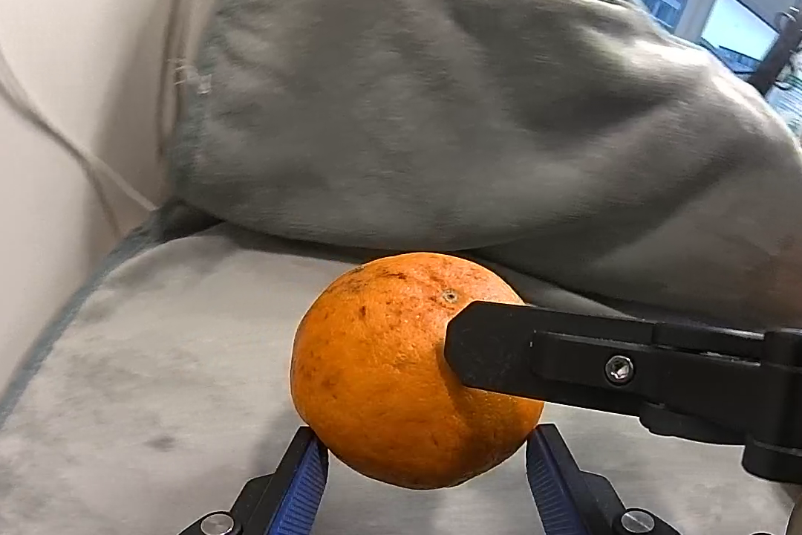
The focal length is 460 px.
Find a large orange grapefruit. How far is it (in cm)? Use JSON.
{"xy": [376, 388], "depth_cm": 10.4}
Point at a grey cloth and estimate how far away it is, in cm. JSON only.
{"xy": [372, 96], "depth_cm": 23.0}
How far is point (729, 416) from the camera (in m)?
0.055
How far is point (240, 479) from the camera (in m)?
0.171
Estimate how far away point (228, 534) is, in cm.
7.1
